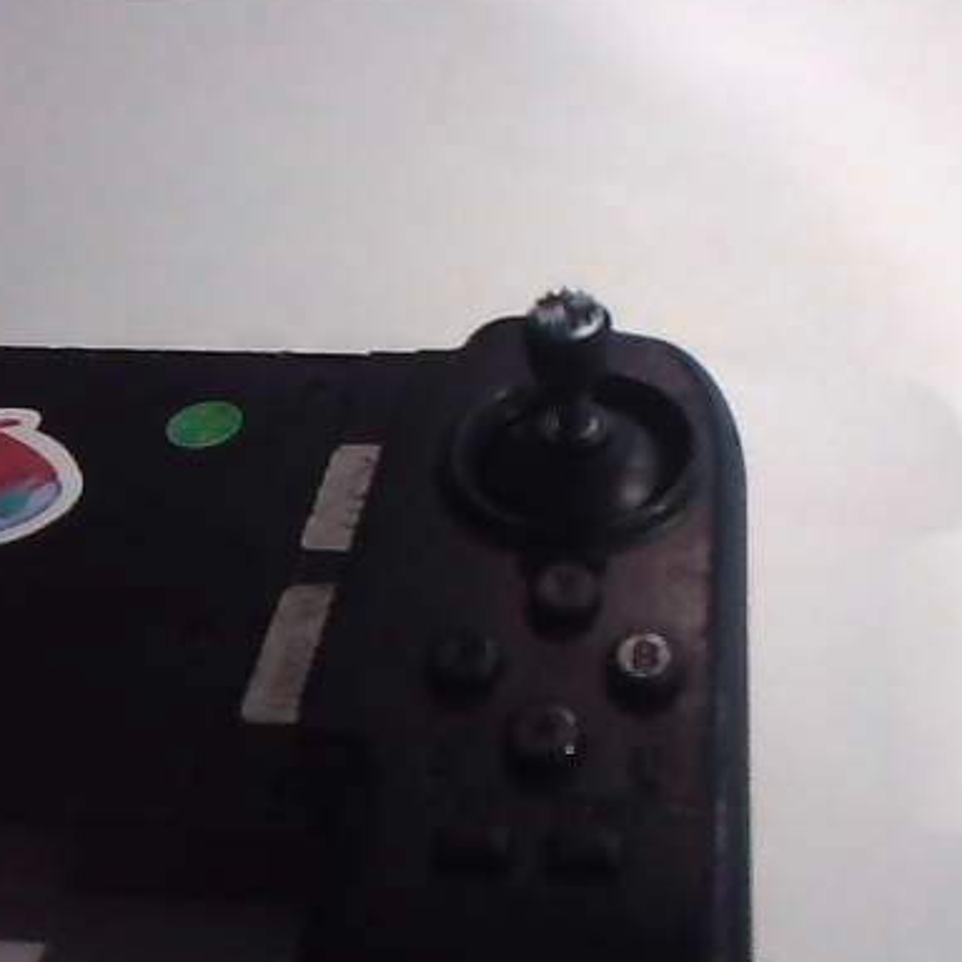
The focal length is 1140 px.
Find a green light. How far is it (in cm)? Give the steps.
Position in the image: (209, 422)
Opposite edges: (169, 424), (241, 424)
Size in the image = 241 - 169 = 72 px
Physical size ≈ 1.0 cm
Distance = focal length * physical size / size in the image = 1140 * 1.0 / 72 = 15.8 cm
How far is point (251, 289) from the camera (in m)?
0.216
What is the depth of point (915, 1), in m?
0.271
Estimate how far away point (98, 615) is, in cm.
13.3
